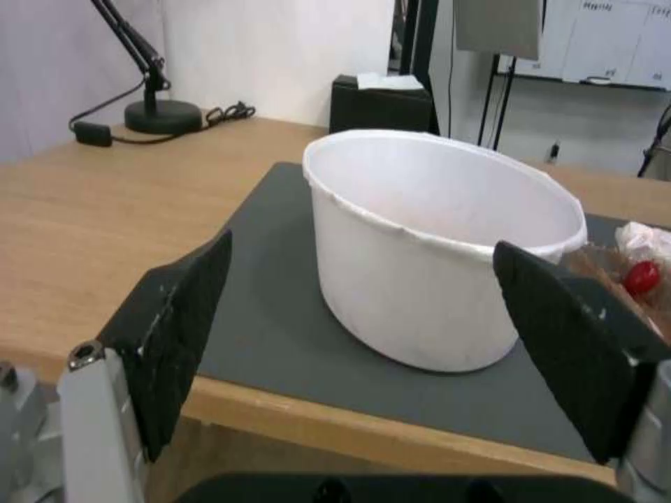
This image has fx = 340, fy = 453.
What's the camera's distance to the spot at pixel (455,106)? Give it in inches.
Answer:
Approx. 110.4 in
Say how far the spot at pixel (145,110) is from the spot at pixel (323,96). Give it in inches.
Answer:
Approx. 15.1 in
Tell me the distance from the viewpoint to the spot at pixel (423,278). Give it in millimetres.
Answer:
Approx. 226 mm
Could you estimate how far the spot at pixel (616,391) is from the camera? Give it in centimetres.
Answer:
Approx. 7.2 cm
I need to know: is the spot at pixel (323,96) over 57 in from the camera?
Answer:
No
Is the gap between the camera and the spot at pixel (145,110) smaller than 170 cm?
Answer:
Yes
